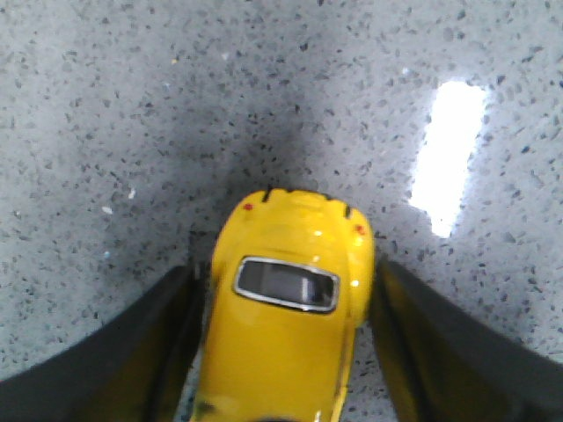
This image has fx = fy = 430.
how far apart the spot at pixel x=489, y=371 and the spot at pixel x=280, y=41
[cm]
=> Approximately 10.5cm
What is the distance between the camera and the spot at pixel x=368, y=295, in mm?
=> Approximately 118mm
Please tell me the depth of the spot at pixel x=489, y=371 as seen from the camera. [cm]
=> Approximately 6.8cm
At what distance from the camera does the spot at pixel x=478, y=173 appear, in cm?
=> Approximately 13.0cm
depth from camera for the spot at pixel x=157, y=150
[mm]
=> Approximately 143mm
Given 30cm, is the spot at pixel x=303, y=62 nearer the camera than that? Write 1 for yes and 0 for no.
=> 1
